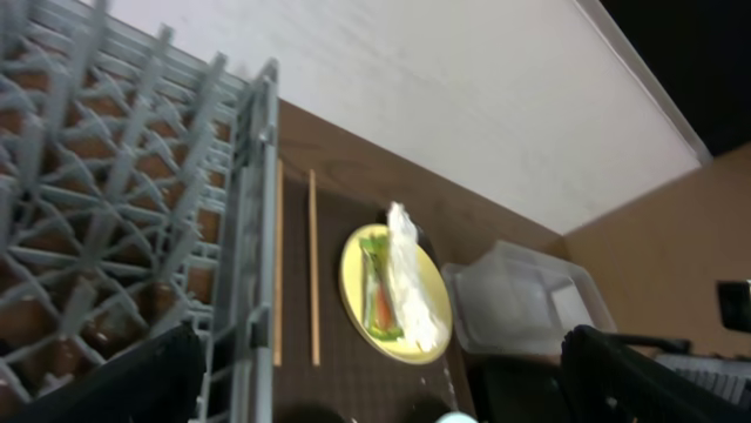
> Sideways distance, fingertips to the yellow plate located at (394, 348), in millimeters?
19 mm right
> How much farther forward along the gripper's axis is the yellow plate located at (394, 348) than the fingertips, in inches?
10.4 in
